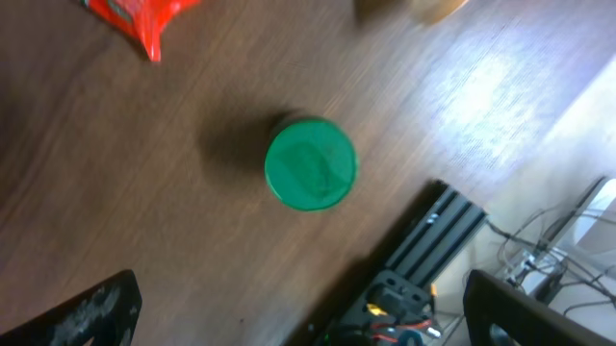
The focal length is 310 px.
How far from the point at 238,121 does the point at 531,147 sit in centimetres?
29.5

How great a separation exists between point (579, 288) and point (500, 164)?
0.653ft

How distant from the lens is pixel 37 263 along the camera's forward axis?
0.307m

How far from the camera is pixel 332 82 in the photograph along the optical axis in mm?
284

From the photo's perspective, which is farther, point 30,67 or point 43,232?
point 43,232

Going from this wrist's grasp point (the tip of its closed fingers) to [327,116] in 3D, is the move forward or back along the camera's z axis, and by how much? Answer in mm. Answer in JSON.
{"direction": "forward", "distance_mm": 197}

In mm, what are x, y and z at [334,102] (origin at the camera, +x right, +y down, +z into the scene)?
(27, -65, 289)

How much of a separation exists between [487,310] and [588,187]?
1.195ft

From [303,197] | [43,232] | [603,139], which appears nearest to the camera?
[303,197]

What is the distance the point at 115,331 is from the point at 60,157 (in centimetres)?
27.2

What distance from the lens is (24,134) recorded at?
0.274 meters

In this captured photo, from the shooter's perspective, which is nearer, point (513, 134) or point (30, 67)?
point (30, 67)

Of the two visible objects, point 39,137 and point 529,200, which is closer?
point 39,137

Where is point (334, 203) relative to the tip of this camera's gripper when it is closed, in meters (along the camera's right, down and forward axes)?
(0.021, -0.012, 0.131)

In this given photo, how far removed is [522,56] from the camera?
29.1 cm

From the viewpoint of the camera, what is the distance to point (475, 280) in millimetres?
86

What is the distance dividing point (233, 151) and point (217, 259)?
4.57 inches

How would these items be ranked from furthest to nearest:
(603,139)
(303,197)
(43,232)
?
(603,139), (43,232), (303,197)

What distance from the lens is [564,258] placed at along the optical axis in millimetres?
355

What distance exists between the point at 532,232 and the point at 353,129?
0.237 m

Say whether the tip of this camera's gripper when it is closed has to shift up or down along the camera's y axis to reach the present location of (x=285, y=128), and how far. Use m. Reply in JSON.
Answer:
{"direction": "up", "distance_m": 0.065}

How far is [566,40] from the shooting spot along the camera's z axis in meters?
0.291

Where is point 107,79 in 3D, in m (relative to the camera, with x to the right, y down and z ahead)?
(-0.171, -0.081, 0.268)

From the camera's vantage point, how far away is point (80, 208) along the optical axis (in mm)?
296

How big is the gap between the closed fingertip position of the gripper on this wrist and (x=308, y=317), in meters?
0.285

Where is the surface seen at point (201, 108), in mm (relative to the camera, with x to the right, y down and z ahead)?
(-93, -58, 281)

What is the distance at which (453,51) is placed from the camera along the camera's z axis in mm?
285
